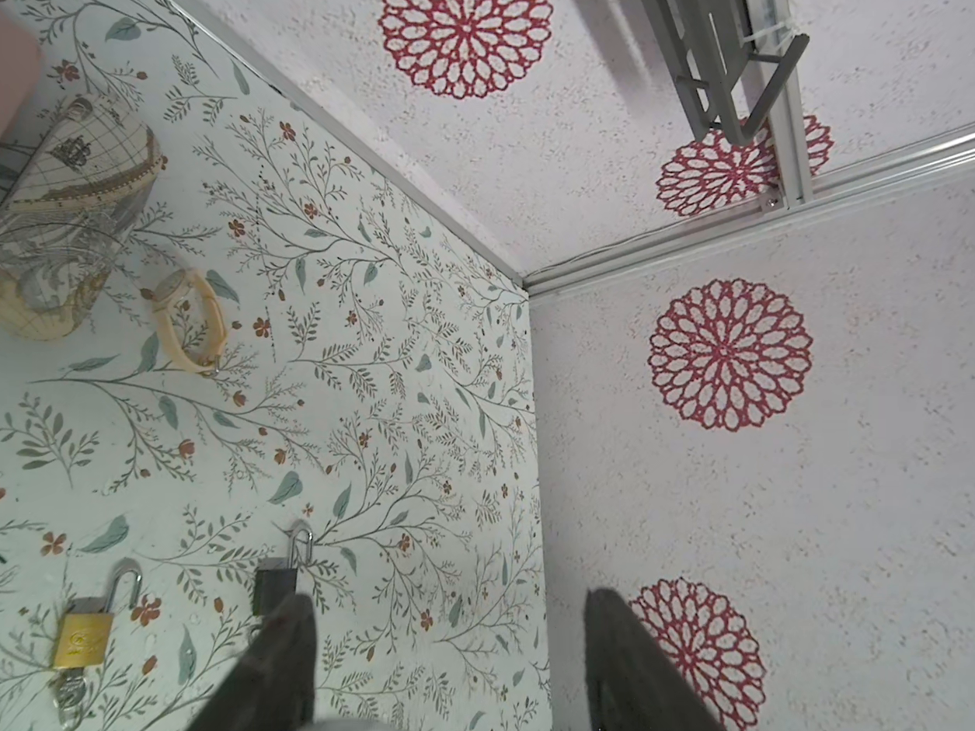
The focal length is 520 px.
Operator: To wedge a folded napkin into the gap between the brass padlock @ <81, 638> and the small dark padlock @ <272, 586>, which side of the small dark padlock @ <272, 586> should it go against, from the camera's view: right or left?
Robot: Left.
Operator: Would a left-to-right scan of this photo reach the brass padlock @ <81, 638> before the small dark padlock @ <272, 586>?
Robot: Yes.
Operator: Would a gripper starting at the left edge of the image have less or more risk of hitting the silvery key @ <65, 694> than one at the right edge?
Robot: More.
